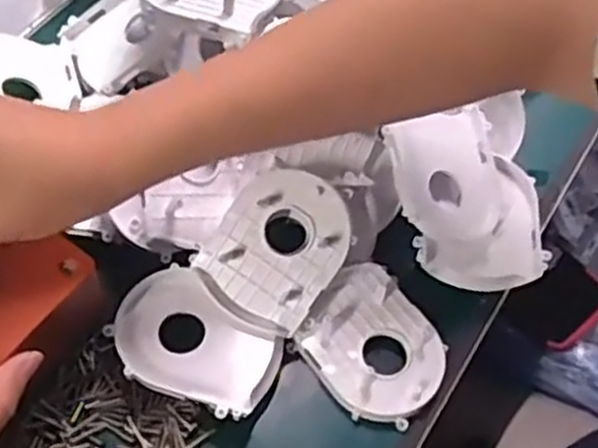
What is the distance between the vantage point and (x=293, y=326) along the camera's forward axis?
1.330 feet

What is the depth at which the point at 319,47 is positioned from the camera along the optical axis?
34.2 centimetres

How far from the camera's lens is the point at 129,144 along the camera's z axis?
13.21 inches

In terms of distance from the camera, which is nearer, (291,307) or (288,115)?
(288,115)

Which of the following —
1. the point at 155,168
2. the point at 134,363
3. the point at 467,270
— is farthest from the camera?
the point at 467,270

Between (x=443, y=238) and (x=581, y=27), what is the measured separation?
144 millimetres

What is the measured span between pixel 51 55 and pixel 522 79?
299 mm

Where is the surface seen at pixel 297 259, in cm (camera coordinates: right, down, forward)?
(-0.1, 1.8, 40.2)

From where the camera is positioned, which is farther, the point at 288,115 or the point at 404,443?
the point at 404,443

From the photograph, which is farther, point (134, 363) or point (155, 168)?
point (134, 363)

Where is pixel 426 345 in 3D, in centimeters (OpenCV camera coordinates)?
(6.8, 6.4, 41.4)

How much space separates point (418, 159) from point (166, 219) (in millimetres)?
142

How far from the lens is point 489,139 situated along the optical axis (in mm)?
461

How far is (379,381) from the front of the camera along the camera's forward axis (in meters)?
0.402

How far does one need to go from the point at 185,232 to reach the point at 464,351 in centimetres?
16.3

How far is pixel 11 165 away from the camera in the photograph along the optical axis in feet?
1.043

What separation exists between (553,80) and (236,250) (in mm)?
175

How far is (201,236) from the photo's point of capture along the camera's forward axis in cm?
43.1

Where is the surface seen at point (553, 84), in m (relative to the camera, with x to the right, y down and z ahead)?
(0.112, -0.062, 0.344)

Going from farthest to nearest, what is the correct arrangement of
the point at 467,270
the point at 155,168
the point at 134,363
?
1. the point at 467,270
2. the point at 134,363
3. the point at 155,168

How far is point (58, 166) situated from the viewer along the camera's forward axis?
327mm

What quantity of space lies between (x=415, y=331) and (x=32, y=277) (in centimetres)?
19.5

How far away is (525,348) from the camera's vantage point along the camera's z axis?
1.976 ft
